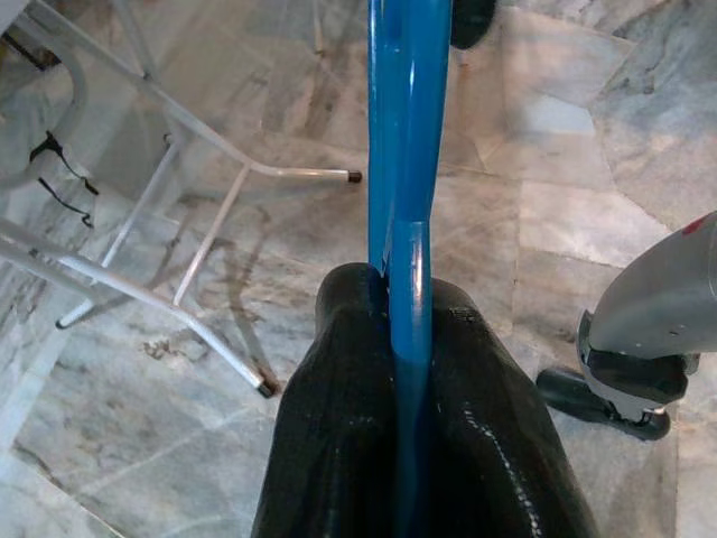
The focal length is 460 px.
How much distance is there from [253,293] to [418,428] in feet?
3.147

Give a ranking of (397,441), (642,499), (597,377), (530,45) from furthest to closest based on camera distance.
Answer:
(530,45)
(642,499)
(597,377)
(397,441)

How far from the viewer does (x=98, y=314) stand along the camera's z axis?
1078 millimetres

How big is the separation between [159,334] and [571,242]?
0.883 meters

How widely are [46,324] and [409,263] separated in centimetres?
131.4

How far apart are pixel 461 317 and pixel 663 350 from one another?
36.9 centimetres

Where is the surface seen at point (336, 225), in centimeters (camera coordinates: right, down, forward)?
(-6.6, -9.4, 100.5)

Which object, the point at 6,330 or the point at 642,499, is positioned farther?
the point at 6,330

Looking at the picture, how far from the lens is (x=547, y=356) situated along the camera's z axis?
0.799 metres

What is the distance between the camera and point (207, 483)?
852 millimetres

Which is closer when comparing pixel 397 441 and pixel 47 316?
pixel 397 441

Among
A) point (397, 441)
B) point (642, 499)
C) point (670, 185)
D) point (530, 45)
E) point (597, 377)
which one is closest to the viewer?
point (397, 441)

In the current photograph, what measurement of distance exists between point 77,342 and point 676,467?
1204 mm

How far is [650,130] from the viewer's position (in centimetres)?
93.0

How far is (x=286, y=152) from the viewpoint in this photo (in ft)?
3.702

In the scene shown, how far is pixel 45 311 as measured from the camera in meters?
1.129

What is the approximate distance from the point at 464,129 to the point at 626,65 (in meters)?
0.371

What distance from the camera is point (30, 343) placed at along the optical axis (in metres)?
1.099

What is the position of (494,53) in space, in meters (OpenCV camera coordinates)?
(0.306, -0.519, 1.100)

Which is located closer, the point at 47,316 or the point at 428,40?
the point at 428,40

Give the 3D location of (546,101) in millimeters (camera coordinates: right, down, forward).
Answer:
(396, -371, 1012)

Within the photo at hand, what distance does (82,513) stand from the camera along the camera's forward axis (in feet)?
2.927

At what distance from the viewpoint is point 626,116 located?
95.3 cm
